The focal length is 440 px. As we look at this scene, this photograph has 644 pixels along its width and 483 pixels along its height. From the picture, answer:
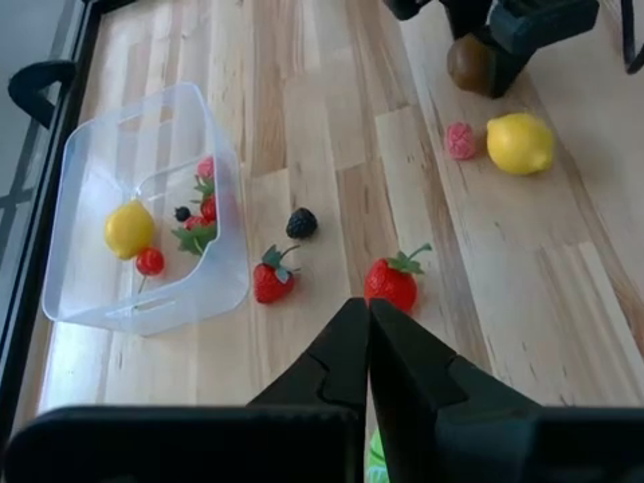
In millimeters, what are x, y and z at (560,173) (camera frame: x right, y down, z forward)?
(176, -50, 314)

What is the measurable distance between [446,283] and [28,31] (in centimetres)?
316.5

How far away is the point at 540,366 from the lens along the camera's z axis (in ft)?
0.869

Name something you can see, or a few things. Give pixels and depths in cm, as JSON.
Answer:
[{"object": "blackberry", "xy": [301, 223], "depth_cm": 35.0}]

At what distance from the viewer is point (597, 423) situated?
0.034m

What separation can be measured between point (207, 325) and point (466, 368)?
1.027 feet

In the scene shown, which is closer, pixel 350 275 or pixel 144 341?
pixel 350 275

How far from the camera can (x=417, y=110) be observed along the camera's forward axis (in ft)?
1.247

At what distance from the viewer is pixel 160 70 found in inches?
20.77

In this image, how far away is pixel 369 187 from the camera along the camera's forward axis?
362mm

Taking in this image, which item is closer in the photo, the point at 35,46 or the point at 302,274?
the point at 302,274

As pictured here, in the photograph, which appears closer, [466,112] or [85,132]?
[466,112]

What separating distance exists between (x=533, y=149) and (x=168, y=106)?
13.83 inches

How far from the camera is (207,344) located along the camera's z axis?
1.140 ft

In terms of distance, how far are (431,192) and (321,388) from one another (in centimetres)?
30.0

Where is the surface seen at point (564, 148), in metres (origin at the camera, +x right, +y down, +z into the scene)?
(0.183, -0.070, 0.321)

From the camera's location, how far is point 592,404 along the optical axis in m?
0.248

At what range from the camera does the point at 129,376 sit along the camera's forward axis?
0.358 metres
